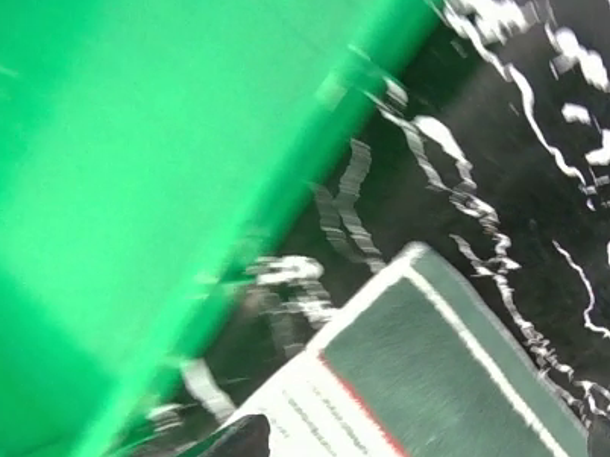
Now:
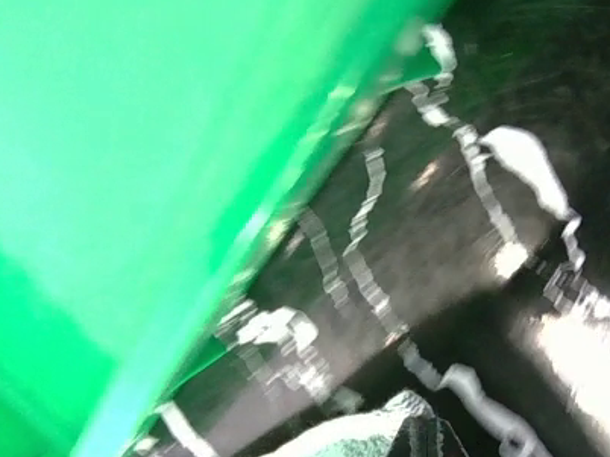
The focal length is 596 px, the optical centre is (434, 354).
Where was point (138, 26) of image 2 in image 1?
[230, 97]
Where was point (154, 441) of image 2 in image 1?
[174, 407]
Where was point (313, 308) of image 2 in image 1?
[317, 252]
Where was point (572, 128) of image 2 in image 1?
[457, 114]
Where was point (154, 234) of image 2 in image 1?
[213, 221]
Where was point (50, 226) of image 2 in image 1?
[135, 232]
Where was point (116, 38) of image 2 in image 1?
[215, 105]
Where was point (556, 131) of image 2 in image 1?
[450, 117]
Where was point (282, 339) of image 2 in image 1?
[294, 279]
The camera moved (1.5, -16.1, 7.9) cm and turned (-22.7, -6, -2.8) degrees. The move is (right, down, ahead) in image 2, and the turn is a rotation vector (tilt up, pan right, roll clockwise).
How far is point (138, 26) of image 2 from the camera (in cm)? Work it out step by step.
In image 1: (230, 97)
Lens distortion: small
Without the rotation = (230, 97) rotated by (22.7, 6, 2.8) degrees = (269, -258)
Shift in y = -258 - 26 = -284 px
Pixels from centre = -258 - 354 = -612 px
Depth = (focal length × move down - pixels from centre × move ahead) / shift = (596 × (-16.1) - (-612) × 7.9) / (-284) = (-9595.6 - (-4834.8)) / (-284) = -4760.8 / (-284) = 16.8 cm
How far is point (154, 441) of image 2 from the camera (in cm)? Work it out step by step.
In image 1: (174, 407)
Lens distortion: small
Without the rotation = (174, 407) rotated by (22.7, 6, 2.8) degrees = (239, 156)
Shift in y = 156 - 441 = -285 px
Pixels from centre = 156 - 354 = -198 px
Depth = (focal length × move down - pixels from centre × move ahead) / shift = (596 × (-16.1) - (-198) × 7.9) / (-285) = (-9595.6 - (-1564.2)) / (-285) = -8031.4 / (-285) = 28.2 cm
